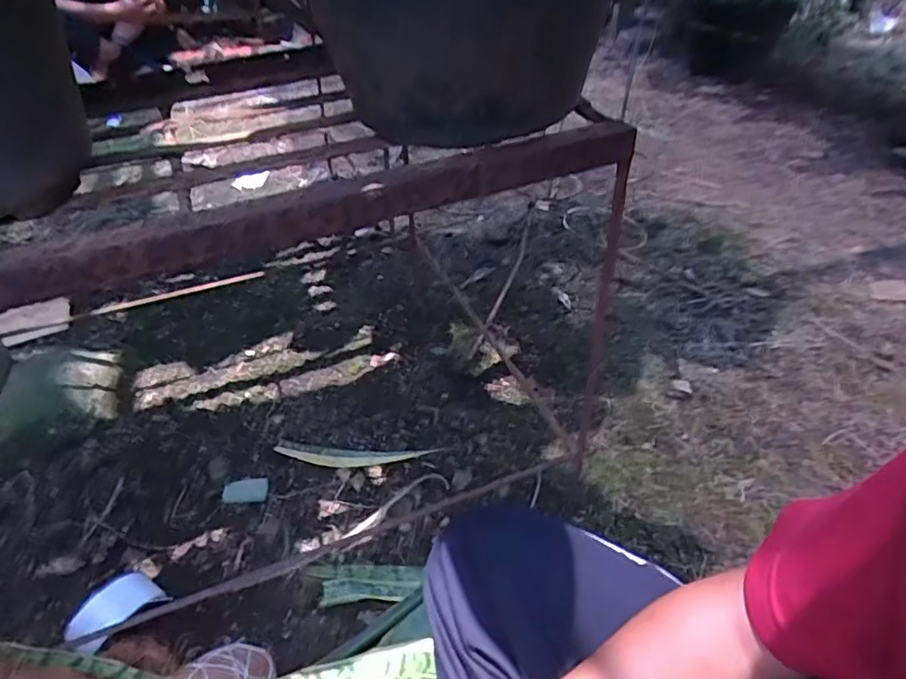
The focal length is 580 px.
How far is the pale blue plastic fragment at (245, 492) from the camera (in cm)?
75.3
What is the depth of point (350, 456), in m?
0.784
